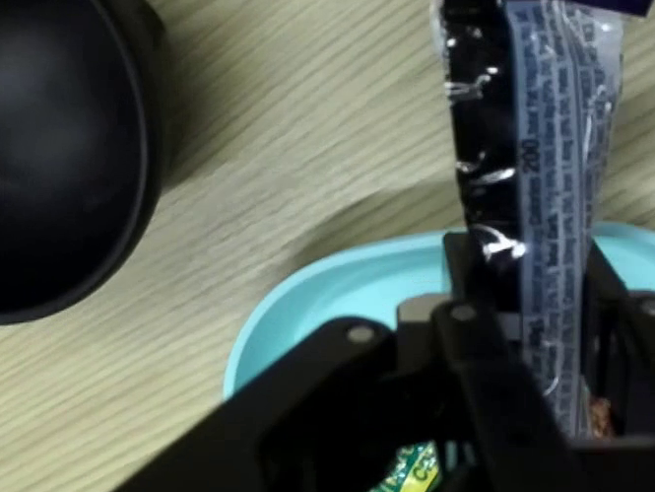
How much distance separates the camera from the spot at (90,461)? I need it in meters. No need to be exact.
Approx. 0.31m.
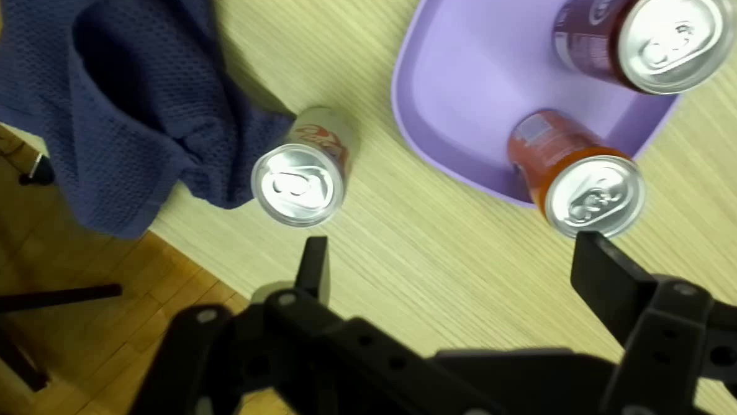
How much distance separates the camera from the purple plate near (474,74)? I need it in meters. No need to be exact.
Approx. 0.33m.
